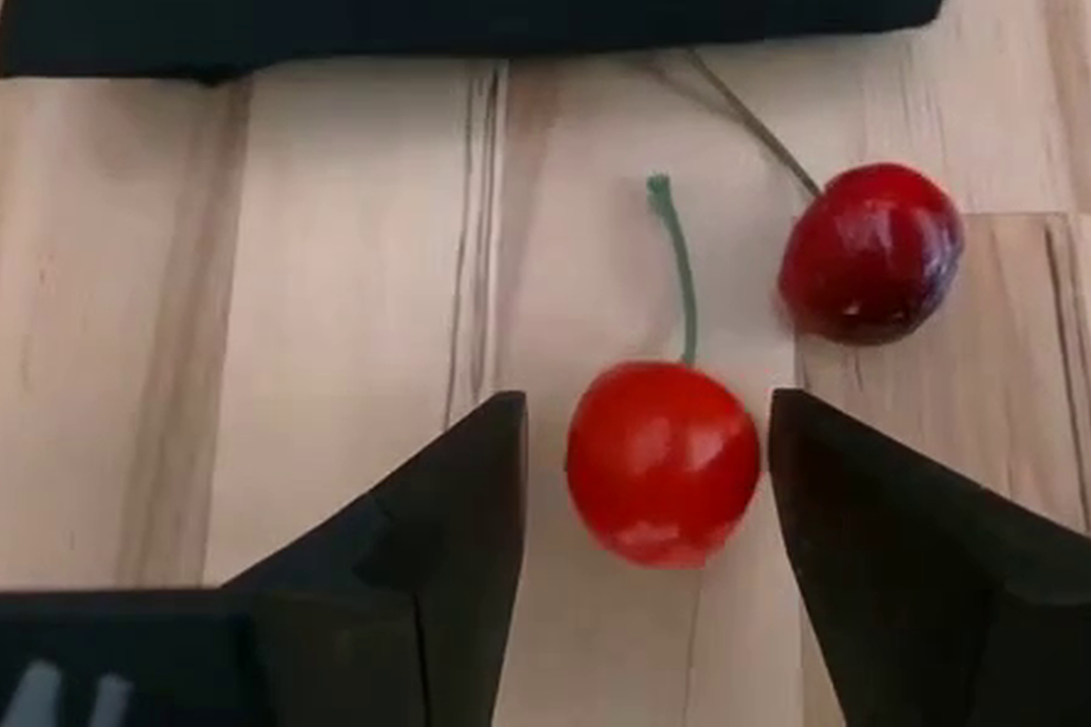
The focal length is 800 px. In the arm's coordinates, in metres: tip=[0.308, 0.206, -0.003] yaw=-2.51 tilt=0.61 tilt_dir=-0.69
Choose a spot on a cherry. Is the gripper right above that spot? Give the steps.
Cherry: at (659, 455)
Where the gripper would land: (660, 423)
Offset right in the image ≈ 0.001 m
Offset up in the image ≈ -0.004 m
Image right, in the arm's axes = (cos(yaw), sin(yaw)) = (cos(-2.51), sin(-2.51)) = (-0.807, -0.590)
Image up, in the arm's axes = (-sin(yaw), cos(yaw)) = (0.590, -0.807)
Move = offset right * image right + offset up * image up = 0.001 * (-0.807, -0.590) + (-0.004) * (0.590, -0.807) = (-0.003, 0.003) m
New position = tip + move = (0.308, 0.206) + (-0.003, 0.003) = (0.305, 0.209) m
Length of the move = sqrt((-0.003)^2 + 0.003^2) = 0.004 m
Lined up (within 0.02 m)? 0.004 < 0.02, so yes
